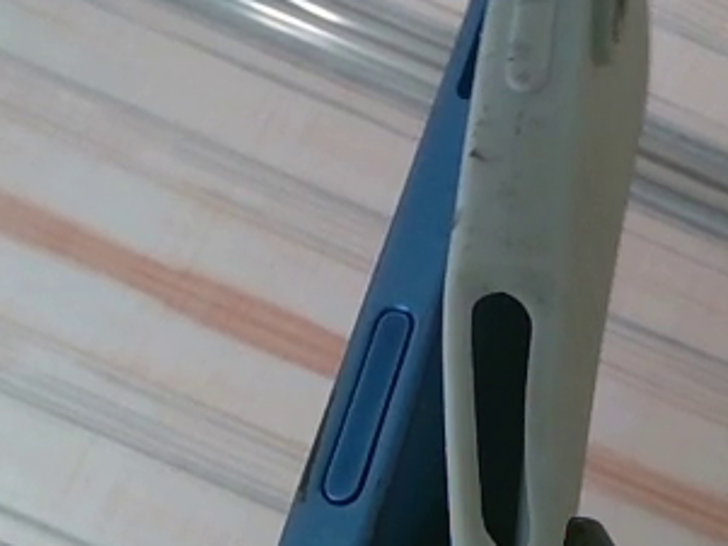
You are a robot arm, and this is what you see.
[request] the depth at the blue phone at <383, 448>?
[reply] Depth: 90 mm.
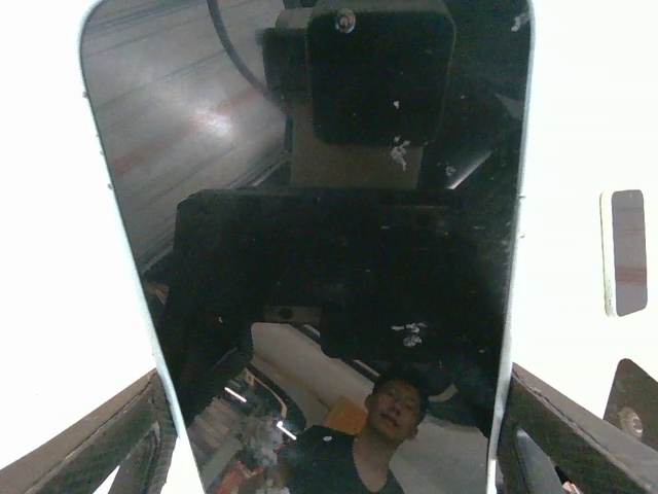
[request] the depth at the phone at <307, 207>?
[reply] Depth: 75 mm.
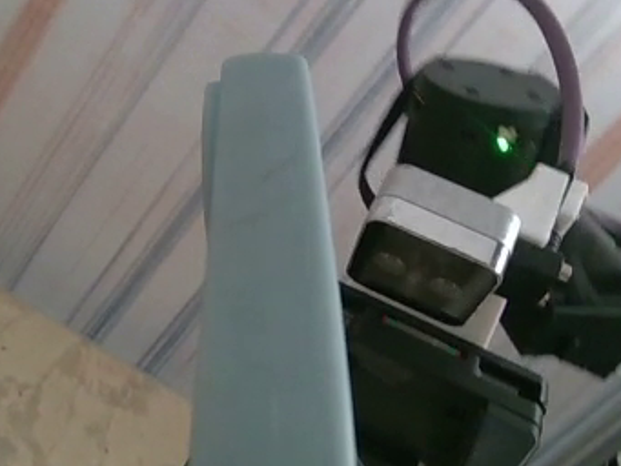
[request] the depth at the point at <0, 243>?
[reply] Depth: 742 mm.
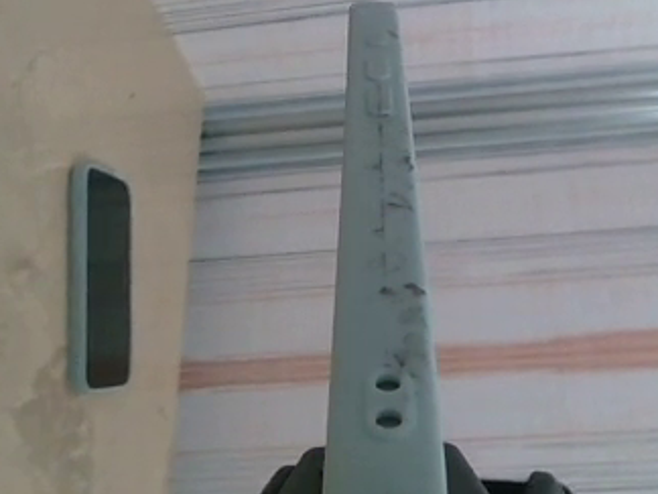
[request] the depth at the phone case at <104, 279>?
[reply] Depth: 547 mm.
